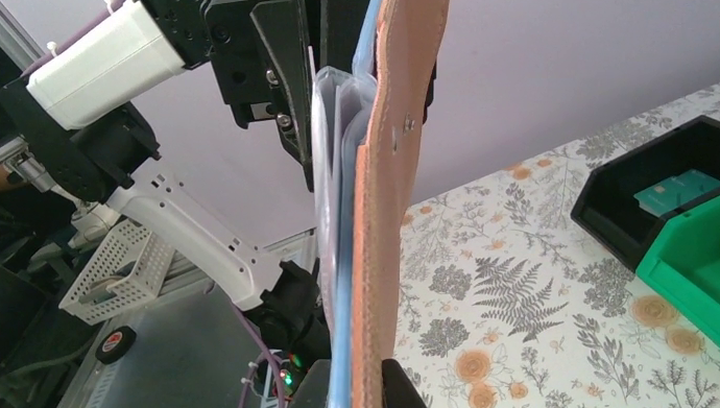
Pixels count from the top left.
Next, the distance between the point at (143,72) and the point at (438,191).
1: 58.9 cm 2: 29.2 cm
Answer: 1: 58.9 cm
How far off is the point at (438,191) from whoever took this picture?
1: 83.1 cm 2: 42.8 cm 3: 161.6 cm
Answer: 1: 83.1 cm
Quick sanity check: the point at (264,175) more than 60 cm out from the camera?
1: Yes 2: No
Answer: 1: Yes
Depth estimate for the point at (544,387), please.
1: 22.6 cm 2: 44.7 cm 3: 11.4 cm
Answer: 2: 44.7 cm
